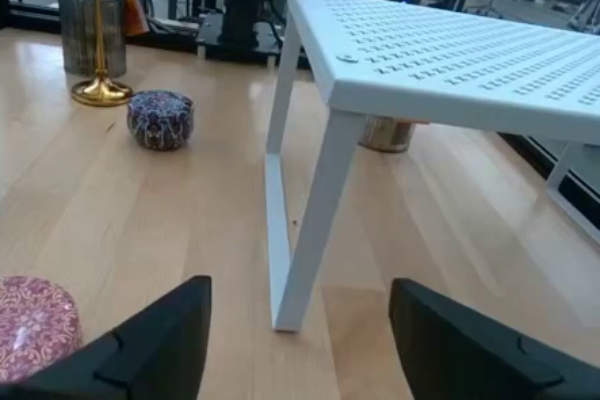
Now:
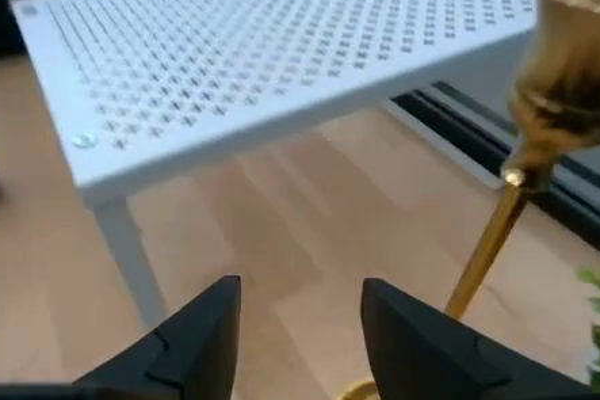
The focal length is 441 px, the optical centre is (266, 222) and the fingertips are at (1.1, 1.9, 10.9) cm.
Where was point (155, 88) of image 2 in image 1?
[416, 56]
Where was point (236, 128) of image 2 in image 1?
[489, 99]
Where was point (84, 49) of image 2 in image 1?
[350, 20]
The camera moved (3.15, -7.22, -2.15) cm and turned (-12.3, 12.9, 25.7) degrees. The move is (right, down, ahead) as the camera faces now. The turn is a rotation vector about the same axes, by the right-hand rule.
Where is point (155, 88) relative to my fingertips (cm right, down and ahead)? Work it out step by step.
Match in image 1: (416, 56)
Lens distortion: small
Corrected for the turn = (416, 56) rotated by (12.3, -12.9, -25.7) degrees = (211, -86)
Disparity in y = -86 - 88 = -174 px
Pixels from centre = -86 - 222 = -308 px
Depth = (focal length * move down - pixels from centre * move ahead) / disparity = (441 * (-7.22) - (-308) * (-2.15)) / (-174) = (-3184.02 - 662.2) / (-174) = -3846.22 / (-174) = 22.1 cm
Right of the camera = (x - centre x) * depth / focal length = (155 - 266) * 22.1 / 441 = -5.6 cm
Down from the camera = (y - centre y) * depth / focal length = (88 - 222) * 22.1 / 441 = -6.7 cm
Offset = (right, down, depth) - fingertips = (-5.6, -6.7, 22.1) - (1.1, 1.9, 10.9) = (-6.7, -8.6, 11.2) cm
Between the fingers? no
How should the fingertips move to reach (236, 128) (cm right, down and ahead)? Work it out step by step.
Match in image 1: (489, 99)
Lens distortion: small
Corrected for the turn = (489, 99) rotated by (12.3, -12.9, -25.7) degrees = (298, -64)
Disparity in y = -64 - 128 = -192 px
Pixels from centre = -64 - 222 = -286 px
Depth = (focal length * move down - pixels from centre * move ahead) / disparity = (441 * (-7.22) - (-286) * (-2.15)) / (-192) = (-3184.02 - 614.9) / (-192) = -3798.92 / (-192) = 19.8 cm
Right of the camera = (x - centre x) * depth / focal length = (236 - 266) * 19.8 / 441 = -1.3 cm
Down from the camera = (y - centre y) * depth / focal length = (128 - 222) * 19.8 / 441 = -4.2 cm
Offset = (right, down, depth) - fingertips = (-1.3, -4.2, 19.8) - (1.1, 1.9, 10.9) = (-2.4, -6.1, 8.9) cm
Between the fingers? no
